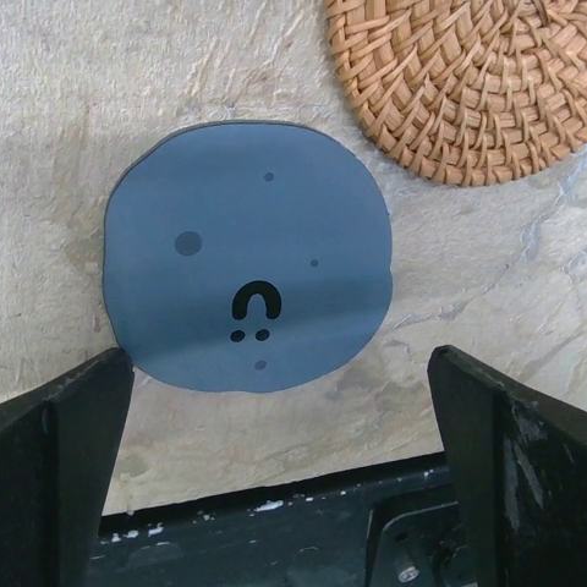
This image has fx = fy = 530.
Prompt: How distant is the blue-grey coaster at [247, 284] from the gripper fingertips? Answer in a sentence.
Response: It measures 2 centimetres.

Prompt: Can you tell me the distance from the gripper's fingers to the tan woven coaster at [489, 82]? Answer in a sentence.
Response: I'd put it at 9 centimetres.

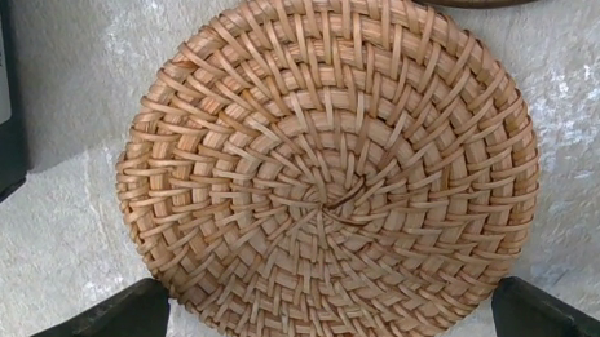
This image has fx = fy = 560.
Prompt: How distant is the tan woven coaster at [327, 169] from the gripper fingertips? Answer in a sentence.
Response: It measures 4 centimetres.

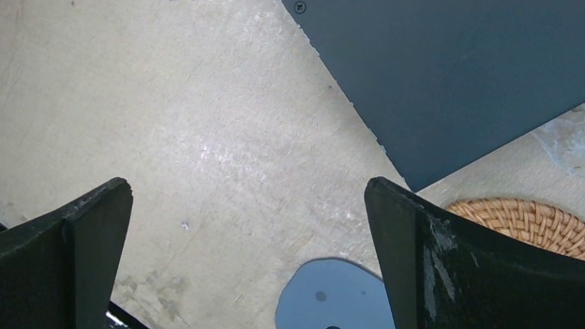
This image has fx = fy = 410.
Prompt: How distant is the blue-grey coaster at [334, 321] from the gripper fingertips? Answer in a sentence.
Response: It measures 15 centimetres.

